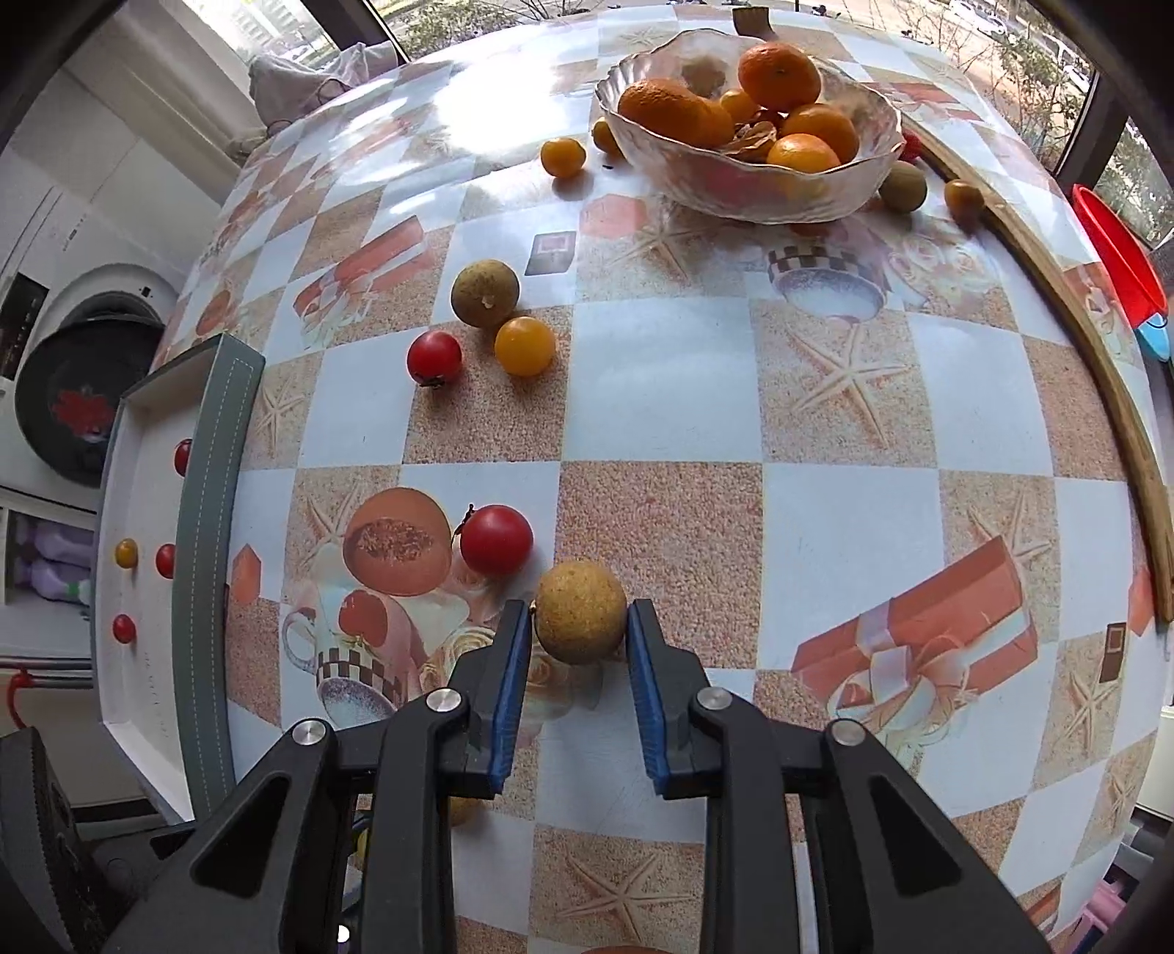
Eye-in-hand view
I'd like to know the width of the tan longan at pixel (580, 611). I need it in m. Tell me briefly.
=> The tan longan at pixel (580, 611) is approximately 0.023 m in width.
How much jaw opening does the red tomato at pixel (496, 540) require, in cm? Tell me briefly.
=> The span of the red tomato at pixel (496, 540) from edge to edge is 2.4 cm.
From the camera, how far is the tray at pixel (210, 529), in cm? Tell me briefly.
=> Along the camera's viewing axis, the tray at pixel (210, 529) is 18.0 cm out.
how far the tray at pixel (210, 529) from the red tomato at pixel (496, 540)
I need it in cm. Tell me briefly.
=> Straight-line distance, the tray at pixel (210, 529) to the red tomato at pixel (496, 540): 17.6 cm.
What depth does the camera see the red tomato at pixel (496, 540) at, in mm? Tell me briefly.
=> The z-distance from the camera to the red tomato at pixel (496, 540) is 133 mm.
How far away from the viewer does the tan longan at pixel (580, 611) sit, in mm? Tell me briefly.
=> The camera sees the tan longan at pixel (580, 611) at a depth of 110 mm.
